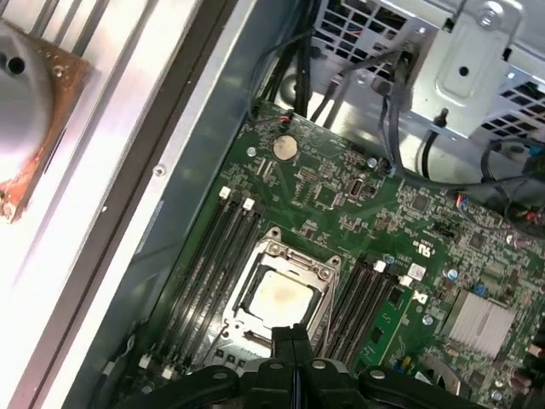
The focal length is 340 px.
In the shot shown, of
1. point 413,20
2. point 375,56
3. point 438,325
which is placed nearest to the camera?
point 413,20

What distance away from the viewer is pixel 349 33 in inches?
9.82

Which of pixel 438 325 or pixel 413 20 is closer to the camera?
pixel 413 20

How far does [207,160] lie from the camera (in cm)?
23.3

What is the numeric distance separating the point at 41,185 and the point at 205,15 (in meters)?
0.25

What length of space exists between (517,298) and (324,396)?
0.905 ft

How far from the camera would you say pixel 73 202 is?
0.30 m

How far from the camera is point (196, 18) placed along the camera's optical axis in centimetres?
12.9

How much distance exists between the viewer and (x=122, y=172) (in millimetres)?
129

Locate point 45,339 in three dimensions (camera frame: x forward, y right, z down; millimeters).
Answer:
(128, -87, 51)

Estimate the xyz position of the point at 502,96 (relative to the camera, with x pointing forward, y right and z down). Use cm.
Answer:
(23.6, 16.4, -7.9)

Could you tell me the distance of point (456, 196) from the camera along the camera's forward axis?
0.880ft

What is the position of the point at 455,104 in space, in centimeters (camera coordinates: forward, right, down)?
(20.1, 11.0, -6.2)

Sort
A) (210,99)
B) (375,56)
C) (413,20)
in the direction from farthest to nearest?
(375,56) > (413,20) > (210,99)

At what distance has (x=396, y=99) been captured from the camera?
0.21 m

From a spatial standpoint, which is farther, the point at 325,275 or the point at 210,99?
the point at 325,275

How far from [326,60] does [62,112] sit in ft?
0.77

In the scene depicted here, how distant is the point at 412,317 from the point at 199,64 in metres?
0.26

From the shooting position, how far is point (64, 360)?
0.13m

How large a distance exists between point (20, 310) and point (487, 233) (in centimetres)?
41.3

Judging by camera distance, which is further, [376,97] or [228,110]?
[376,97]

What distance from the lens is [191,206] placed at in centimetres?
24.6

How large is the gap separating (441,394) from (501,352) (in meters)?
0.25
